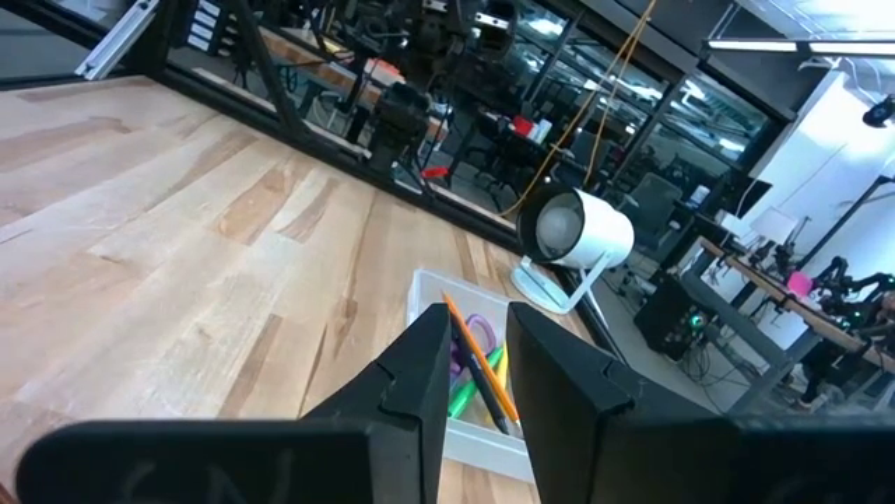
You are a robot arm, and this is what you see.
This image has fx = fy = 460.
Q: How much does the wrist need to advance for the fingertips to be even with the black pen, in inches? A rough figure will do. Use a full sentence.
A: Counting only the direction the gripper points, the black pen is ahead of the jaw tips by 10 inches.
